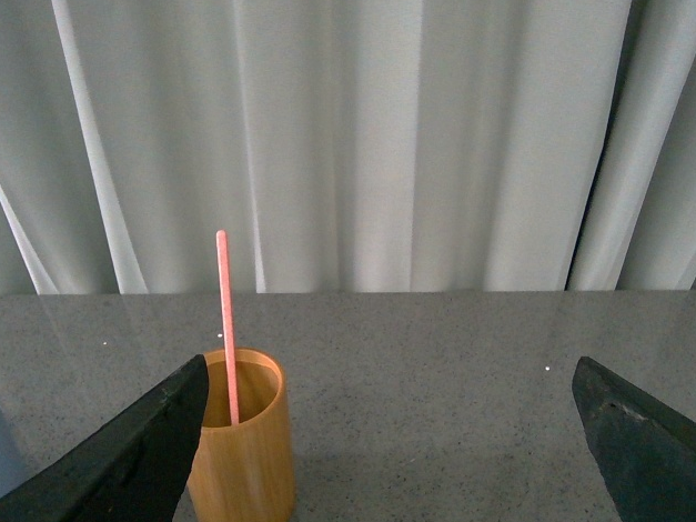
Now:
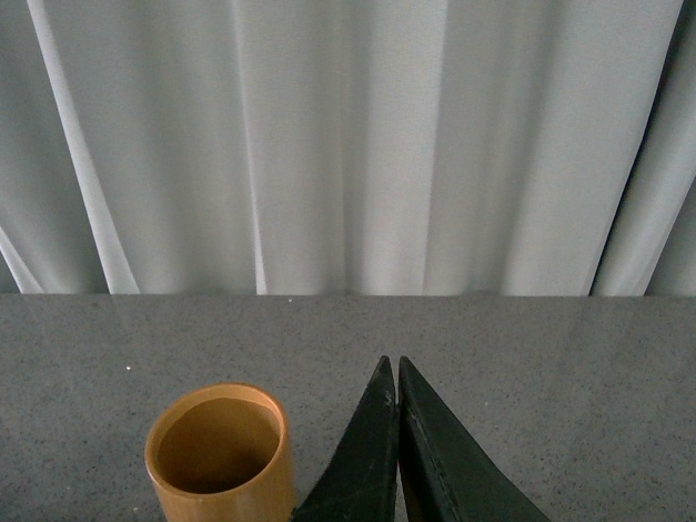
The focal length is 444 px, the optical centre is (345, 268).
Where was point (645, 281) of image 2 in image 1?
[615, 276]
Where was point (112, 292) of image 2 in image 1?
[123, 292]
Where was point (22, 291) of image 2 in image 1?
[39, 292]
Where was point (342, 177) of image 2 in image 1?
[334, 182]
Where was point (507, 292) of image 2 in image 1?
[488, 288]
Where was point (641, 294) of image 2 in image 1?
[612, 289]
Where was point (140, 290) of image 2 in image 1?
[148, 290]
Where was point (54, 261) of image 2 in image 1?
[70, 263]
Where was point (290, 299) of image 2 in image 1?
[287, 296]
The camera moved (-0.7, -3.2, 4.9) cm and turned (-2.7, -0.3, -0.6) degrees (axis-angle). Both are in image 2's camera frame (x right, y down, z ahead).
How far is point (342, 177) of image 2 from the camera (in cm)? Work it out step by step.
Match in image 1: (334, 182)
Lens distortion: small
Corrected for the turn = (334, 182) rotated by (2.7, 0.3, 0.6) degrees = (337, 160)
Shift in y = 160 − 177 = -17 px
Pixels from centre = 160 − 268 = -108 px
Depth = (focal length × move down − pixels from centre × move ahead) / shift = (444 × (-3.2) − (-108) × 4.9) / (-17) = (-1420.8 − (-529.2)) / (-17) = -891.6 / (-17) = 52.4 cm
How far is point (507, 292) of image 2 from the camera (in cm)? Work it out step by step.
Match in image 1: (488, 288)
Lens distortion: small
Corrected for the turn = (488, 288) rotated by (2.7, 0.3, 0.6) degrees = (490, 269)
Shift in y = 269 − 292 = -23 px
Pixels from centre = 269 − 268 = 1 px
Depth = (focal length × move down − pixels from centre × move ahead) / shift = (444 × (-3.2) − 1 × 4.9) / (-23) = (-1420.8 − 4.9) / (-23) = -1425.7 / (-23) = 62.0 cm
